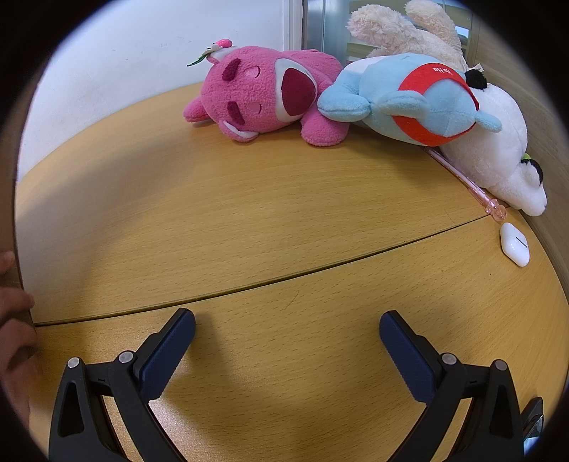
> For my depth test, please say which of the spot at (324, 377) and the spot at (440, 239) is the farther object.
the spot at (440, 239)
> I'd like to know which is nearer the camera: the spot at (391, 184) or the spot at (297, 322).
the spot at (297, 322)
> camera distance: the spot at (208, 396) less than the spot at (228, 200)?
yes
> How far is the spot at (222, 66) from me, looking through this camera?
16.1 cm
